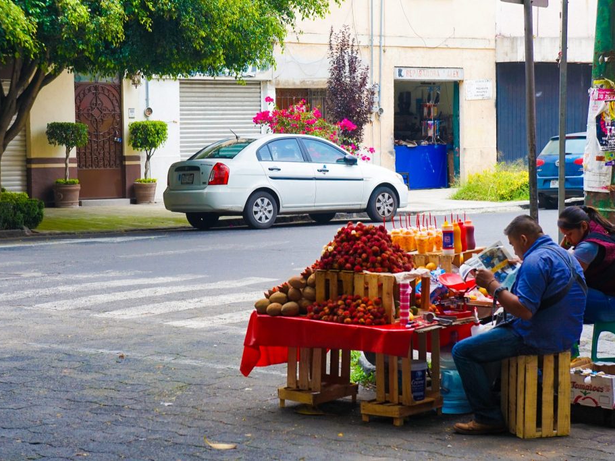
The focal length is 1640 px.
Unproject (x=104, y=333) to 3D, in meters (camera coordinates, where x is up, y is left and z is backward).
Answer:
(-0.89, 1.75, -14.13)

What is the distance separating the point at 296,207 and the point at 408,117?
17.8 meters

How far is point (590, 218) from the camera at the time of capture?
10.5 meters

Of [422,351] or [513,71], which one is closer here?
[422,351]

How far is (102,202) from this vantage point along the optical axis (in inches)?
1437

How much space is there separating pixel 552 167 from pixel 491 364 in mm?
24763

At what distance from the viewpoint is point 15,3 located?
25.0 meters

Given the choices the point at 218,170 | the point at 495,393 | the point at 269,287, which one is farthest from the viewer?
the point at 218,170

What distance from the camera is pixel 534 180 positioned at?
1280 cm

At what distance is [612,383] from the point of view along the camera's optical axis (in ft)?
31.0

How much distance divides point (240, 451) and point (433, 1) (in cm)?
3652

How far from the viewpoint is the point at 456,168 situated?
45.8m

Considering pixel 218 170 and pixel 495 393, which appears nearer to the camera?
pixel 495 393

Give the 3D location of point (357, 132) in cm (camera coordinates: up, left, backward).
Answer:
(221, -113, -3703)

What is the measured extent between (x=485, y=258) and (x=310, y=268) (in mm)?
1481

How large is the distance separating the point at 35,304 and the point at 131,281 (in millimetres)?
2337

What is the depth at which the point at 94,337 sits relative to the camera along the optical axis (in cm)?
1383

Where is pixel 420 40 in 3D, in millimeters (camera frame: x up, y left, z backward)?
(5119, -3060, -44187)

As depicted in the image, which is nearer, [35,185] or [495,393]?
[495,393]

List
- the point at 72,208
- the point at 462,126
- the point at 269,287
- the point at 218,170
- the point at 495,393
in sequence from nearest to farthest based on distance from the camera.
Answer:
1. the point at 495,393
2. the point at 269,287
3. the point at 218,170
4. the point at 72,208
5. the point at 462,126

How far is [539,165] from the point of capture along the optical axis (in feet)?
114

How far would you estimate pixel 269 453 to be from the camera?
8.88 metres

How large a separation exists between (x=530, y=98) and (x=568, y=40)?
114 feet
